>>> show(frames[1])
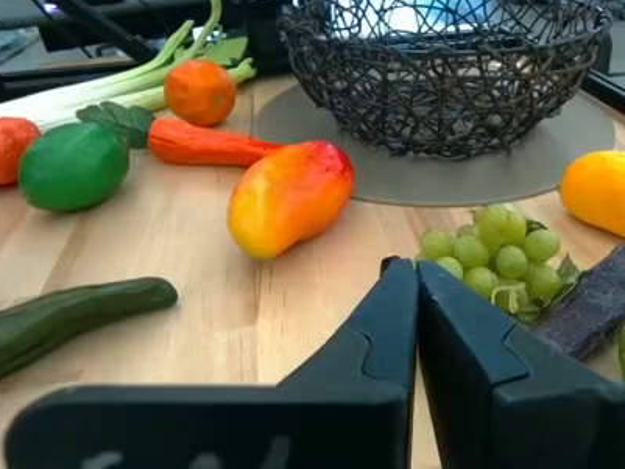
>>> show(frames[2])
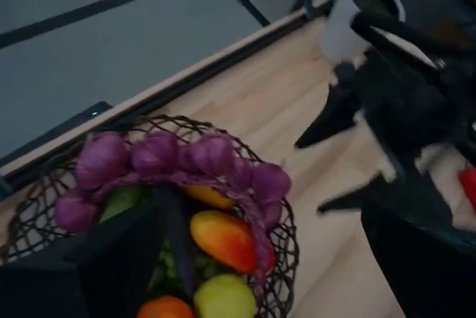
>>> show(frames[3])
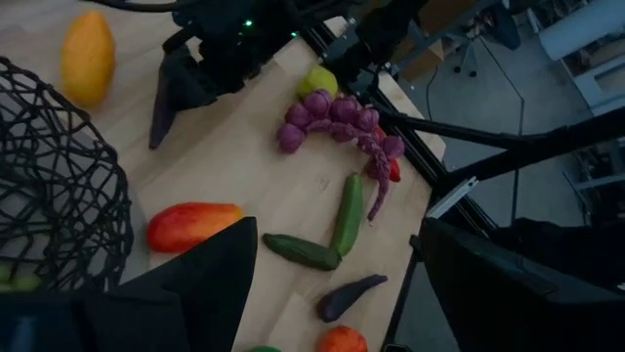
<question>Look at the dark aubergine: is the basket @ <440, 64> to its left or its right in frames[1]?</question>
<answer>Left</answer>
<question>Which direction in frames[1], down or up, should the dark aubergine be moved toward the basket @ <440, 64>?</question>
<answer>Up</answer>
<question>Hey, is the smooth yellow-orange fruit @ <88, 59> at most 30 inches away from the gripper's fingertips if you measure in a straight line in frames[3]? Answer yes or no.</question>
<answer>Yes</answer>
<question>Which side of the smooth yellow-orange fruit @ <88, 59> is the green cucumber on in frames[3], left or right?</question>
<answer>Right</answer>
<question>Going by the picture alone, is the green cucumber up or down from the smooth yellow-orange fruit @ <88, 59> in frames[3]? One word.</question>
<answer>Down</answer>
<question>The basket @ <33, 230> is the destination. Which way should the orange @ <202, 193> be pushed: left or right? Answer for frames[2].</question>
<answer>Left</answer>
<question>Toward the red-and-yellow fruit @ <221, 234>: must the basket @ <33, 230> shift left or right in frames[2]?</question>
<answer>Right</answer>
